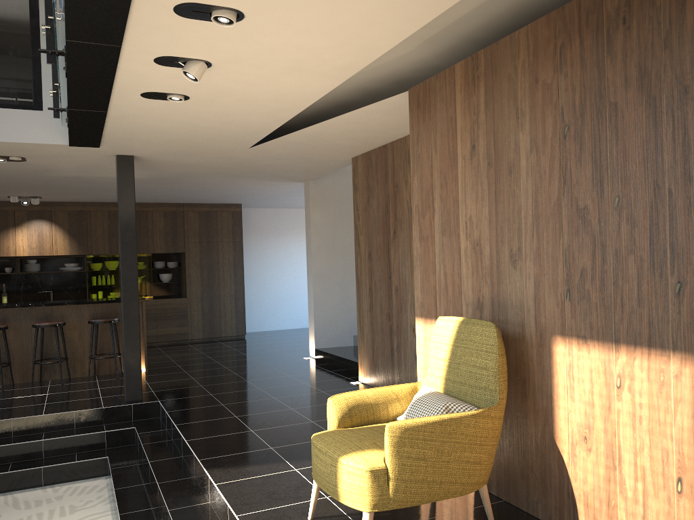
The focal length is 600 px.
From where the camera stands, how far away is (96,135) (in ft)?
18.0

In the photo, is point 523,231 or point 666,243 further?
point 523,231

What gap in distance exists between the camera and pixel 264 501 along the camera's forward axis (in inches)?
144

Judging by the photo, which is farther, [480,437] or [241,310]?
[241,310]

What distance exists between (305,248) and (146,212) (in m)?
3.67

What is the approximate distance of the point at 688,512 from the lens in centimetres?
248

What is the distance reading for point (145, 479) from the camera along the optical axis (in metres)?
5.16

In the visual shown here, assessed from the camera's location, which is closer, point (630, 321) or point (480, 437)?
point (630, 321)

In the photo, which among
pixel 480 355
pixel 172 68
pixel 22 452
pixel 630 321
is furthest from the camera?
pixel 22 452

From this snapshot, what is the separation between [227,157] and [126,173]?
111 centimetres

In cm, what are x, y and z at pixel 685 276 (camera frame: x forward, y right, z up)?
(245, 138, -3)

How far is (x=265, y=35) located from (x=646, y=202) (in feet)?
6.93

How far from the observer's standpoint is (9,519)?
4.85 metres

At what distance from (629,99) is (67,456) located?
5.73 m

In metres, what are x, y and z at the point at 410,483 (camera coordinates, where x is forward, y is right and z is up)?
(2.86, 0.30, -1.02)

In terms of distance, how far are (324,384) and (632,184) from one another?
5059 mm

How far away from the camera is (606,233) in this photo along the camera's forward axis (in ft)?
9.22

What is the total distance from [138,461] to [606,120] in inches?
194

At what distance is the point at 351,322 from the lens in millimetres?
9259

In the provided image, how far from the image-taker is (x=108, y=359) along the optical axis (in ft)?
27.3

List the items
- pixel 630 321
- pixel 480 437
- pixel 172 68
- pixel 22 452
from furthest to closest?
pixel 22 452
pixel 172 68
pixel 480 437
pixel 630 321

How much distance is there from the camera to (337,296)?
9.19 metres

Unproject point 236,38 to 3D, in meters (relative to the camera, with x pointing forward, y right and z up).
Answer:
(3.30, -0.60, 1.26)
